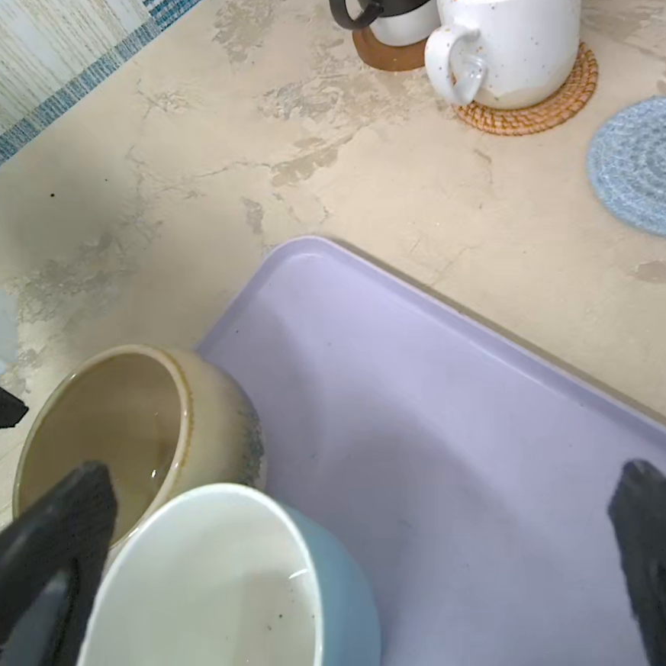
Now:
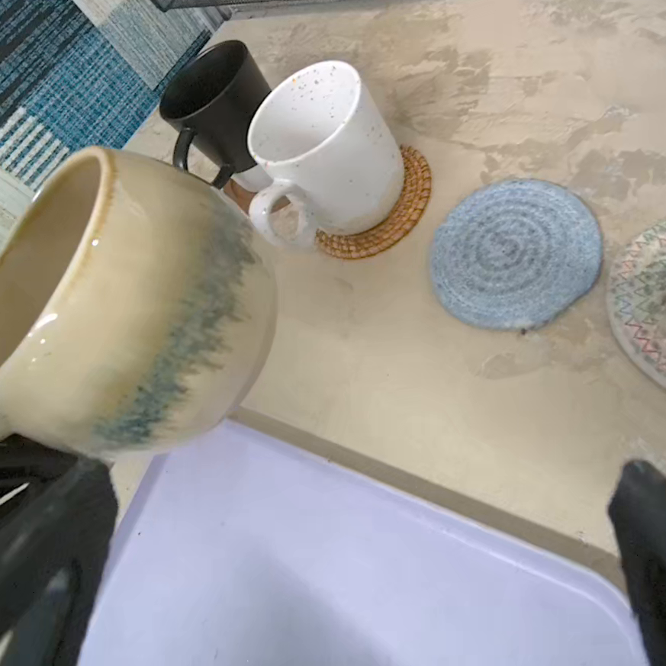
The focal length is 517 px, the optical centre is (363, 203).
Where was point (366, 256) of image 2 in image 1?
[512, 135]
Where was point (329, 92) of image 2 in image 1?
out of view
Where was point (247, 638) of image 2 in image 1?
[348, 447]
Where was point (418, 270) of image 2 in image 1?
[570, 161]
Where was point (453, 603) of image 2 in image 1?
[579, 470]
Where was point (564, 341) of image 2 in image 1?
out of view
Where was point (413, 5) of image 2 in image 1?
out of view
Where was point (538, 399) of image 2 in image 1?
out of view
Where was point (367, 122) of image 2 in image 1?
out of view
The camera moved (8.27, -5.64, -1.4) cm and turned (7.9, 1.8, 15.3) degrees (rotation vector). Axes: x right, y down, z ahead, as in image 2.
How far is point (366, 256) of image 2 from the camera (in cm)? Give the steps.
Same point in image 1: (512, 135)
Lens distortion: small
Without the rotation = (512, 135) rotated by (-7.9, -1.8, -15.3) degrees = (480, 172)
Disparity in x = 480 - 366 = 114 px
Pixels from centre = 480 - 363 = 117 px
Depth = (focal length × move right - pixels from centre × move ahead) / disparity = (517 × 8.27 - 117 × (-1.4)) / 114 = (4275.59 - (-163.8)) / 114 = 4439.39 / 114 = 38.9 cm
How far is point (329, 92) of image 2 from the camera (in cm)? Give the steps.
Same point in image 1: out of view, so can't triangulate
Estimated depth ≈ 38.9 cm
